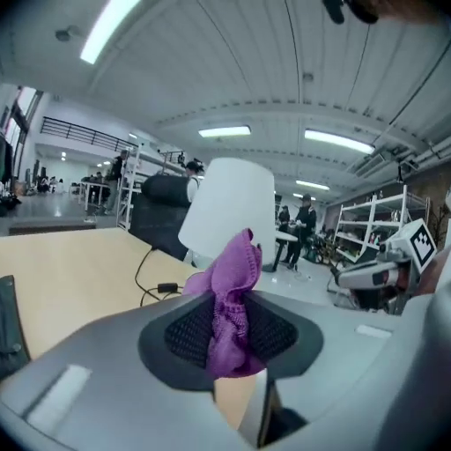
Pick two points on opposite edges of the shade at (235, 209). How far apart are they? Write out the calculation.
Actual size ≈ 14.7 cm
Opposite edges: (191, 205), (274, 213)
Size in pixels = √((274 − 191)² + (213 − 205)²) = 83 px
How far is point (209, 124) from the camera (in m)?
2.668
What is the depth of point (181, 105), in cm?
208.0
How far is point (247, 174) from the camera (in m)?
0.203
